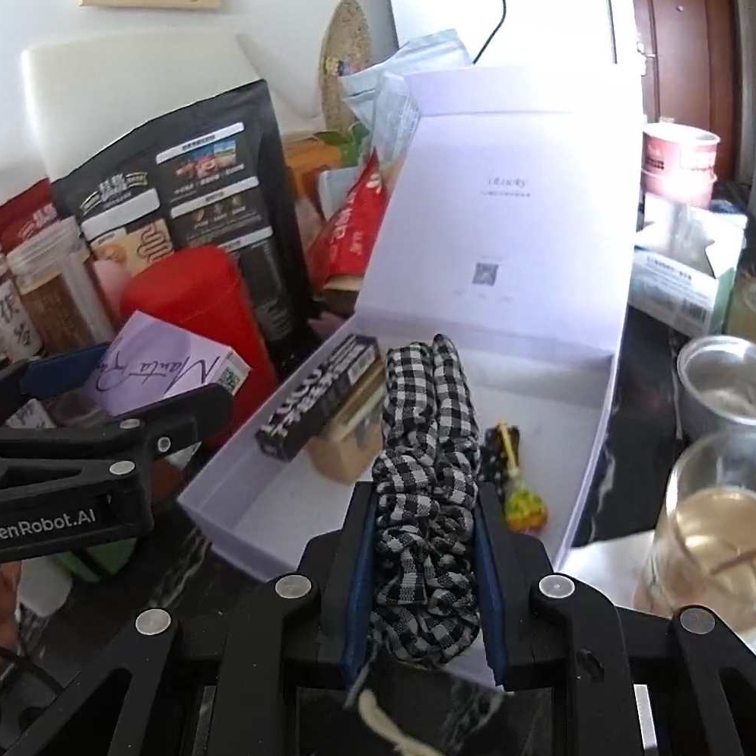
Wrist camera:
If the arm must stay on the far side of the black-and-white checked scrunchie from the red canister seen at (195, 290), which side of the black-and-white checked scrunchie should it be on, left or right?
right
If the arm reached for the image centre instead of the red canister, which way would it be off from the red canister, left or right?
right
